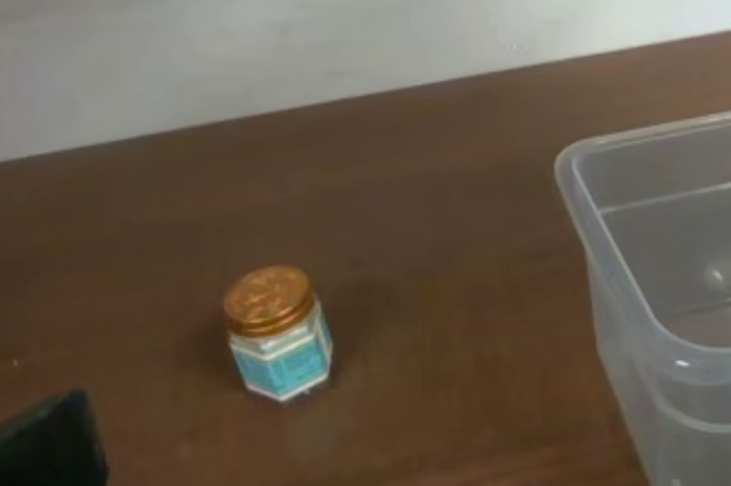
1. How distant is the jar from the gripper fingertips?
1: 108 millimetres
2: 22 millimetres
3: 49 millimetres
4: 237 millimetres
4
